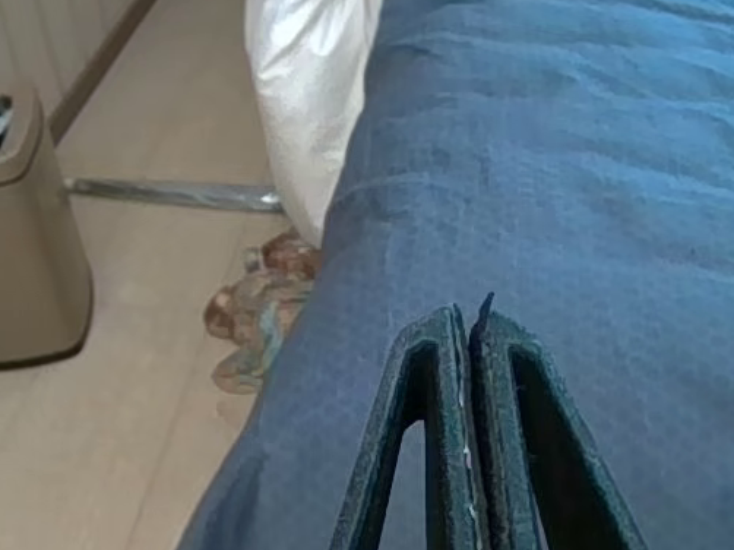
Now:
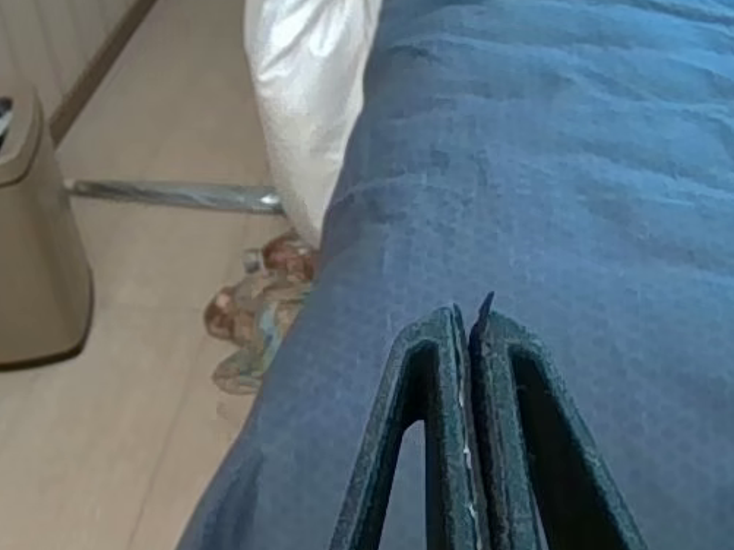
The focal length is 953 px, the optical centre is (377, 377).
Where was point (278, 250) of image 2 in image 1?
[278, 249]
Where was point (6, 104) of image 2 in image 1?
[6, 103]
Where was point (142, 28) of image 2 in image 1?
[142, 27]
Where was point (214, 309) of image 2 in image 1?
[214, 308]
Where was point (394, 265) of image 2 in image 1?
[395, 263]
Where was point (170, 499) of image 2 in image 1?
[170, 498]
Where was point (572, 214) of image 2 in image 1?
[574, 212]
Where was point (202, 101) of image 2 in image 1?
[202, 100]
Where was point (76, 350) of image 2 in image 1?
[76, 349]
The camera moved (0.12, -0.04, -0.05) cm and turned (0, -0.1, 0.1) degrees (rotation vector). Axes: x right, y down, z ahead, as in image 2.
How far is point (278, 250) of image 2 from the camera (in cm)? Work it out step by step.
In image 1: (278, 249)
Lens distortion: small
With the camera's turn undone = (278, 249) rotated by (0, 0.1, -0.1) degrees = (279, 249)
Parallax in x = 279 - 278 = 1 px, too small to triangulate
Estimated depth ~ 117.7 cm
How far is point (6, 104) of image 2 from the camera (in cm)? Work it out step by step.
In image 1: (6, 103)
Lens distortion: small
With the camera's turn undone = (6, 103) rotated by (0, 0.1, -0.1) degrees = (7, 104)
Parallax in x = 7 - 6 = 1 px, too small to triangulate
Estimated depth ~ 103.8 cm
